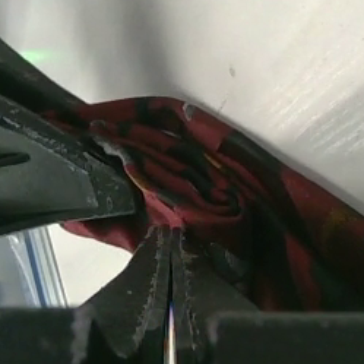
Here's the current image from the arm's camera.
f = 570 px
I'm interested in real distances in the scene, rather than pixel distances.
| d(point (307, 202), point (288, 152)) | 1.6 cm |
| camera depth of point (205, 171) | 16.5 cm |
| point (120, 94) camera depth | 23.7 cm |
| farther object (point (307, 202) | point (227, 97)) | Point (227, 97) |
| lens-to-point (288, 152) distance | 14.8 cm |
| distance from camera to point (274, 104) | 15.0 cm |
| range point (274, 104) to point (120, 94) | 10.3 cm |
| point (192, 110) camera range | 17.8 cm |
